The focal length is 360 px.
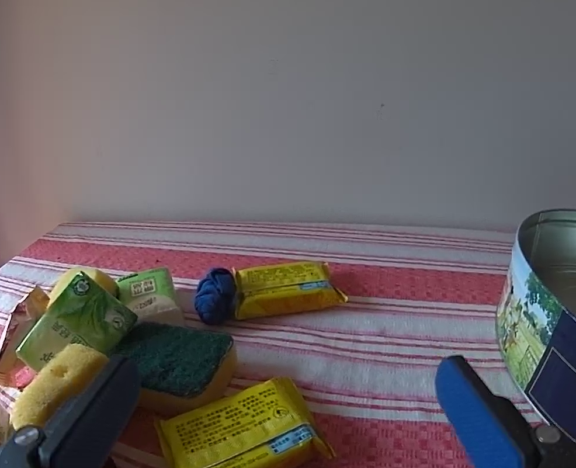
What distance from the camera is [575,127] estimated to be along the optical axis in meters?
0.31

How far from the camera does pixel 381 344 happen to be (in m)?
0.23

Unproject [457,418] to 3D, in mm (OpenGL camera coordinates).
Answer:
(49, -52, -85)

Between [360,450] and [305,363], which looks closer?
[360,450]

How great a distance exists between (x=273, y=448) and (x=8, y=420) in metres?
0.18

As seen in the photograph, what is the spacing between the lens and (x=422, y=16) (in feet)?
1.01

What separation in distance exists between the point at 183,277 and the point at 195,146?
17.6cm

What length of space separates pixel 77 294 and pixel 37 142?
41.3cm

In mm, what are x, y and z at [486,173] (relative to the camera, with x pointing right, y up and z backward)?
(229, 73, -364)

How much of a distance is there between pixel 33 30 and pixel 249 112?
38.5 centimetres

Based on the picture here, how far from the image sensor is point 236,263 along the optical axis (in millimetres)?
342

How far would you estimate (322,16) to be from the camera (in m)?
0.33

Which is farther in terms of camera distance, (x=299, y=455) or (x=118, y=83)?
(x=118, y=83)

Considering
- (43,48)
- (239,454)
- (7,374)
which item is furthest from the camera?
(43,48)

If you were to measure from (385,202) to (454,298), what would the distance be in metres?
0.16

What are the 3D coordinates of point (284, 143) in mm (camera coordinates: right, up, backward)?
(-4, 103, -397)

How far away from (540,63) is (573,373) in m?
0.34

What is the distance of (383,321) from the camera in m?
0.25

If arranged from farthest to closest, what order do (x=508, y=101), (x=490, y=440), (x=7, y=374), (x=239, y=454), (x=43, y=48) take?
(x=43, y=48)
(x=508, y=101)
(x=7, y=374)
(x=239, y=454)
(x=490, y=440)

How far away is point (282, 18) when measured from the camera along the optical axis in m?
0.34

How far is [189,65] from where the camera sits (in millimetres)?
376

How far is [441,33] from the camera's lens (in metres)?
0.31
